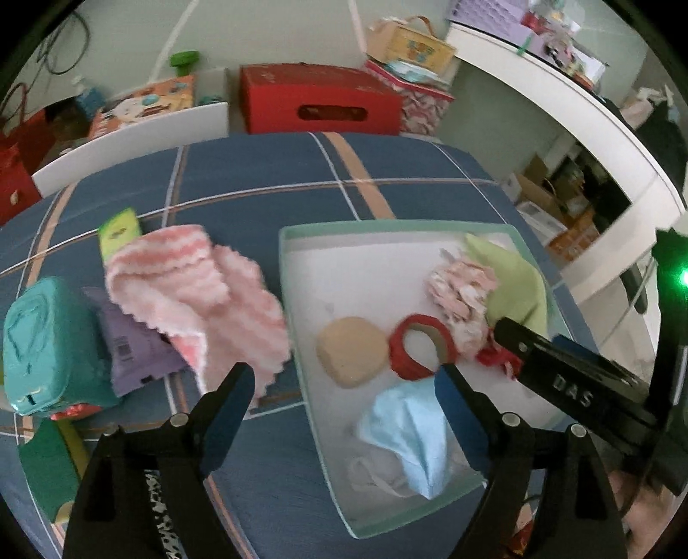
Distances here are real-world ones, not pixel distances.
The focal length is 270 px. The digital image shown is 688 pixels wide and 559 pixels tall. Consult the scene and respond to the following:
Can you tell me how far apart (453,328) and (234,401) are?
183mm

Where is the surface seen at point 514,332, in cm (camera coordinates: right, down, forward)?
(11.0, 2.3, 14.2)

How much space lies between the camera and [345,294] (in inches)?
8.64

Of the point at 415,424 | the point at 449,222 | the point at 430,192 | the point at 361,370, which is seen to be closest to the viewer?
the point at 415,424

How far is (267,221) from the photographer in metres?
0.244

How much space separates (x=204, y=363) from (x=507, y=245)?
0.356 meters

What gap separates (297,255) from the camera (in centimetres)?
22.7

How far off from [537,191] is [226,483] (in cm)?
88.4

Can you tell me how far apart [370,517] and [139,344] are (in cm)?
19.8

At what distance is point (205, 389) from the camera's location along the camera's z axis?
0.378 feet

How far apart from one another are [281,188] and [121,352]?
22.7 cm

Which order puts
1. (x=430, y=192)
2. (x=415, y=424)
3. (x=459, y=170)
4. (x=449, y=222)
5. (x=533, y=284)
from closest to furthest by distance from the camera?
(x=415, y=424)
(x=533, y=284)
(x=449, y=222)
(x=430, y=192)
(x=459, y=170)

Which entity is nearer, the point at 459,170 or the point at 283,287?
the point at 283,287

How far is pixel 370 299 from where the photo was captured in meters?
0.223

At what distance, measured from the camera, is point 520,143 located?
1.011m

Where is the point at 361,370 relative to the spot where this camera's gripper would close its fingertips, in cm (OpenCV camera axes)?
(1.3, 1.6, 4.6)

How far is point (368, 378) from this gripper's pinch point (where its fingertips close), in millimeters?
56

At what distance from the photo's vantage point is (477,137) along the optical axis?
92.4cm

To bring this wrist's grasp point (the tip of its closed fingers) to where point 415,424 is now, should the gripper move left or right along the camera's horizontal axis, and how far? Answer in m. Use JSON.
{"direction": "right", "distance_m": 0.042}

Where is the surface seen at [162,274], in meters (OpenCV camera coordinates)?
(-0.134, -0.016, 0.164)

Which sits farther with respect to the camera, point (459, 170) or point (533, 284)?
point (459, 170)

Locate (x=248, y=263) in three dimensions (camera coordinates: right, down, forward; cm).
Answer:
(-7.6, -2.6, 20.2)

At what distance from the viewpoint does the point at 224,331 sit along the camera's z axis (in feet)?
0.581

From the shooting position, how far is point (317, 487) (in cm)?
14.6

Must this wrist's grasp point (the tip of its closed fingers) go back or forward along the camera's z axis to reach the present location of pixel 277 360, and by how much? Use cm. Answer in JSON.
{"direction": "forward", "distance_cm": 4.9}

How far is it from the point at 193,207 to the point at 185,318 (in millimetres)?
153
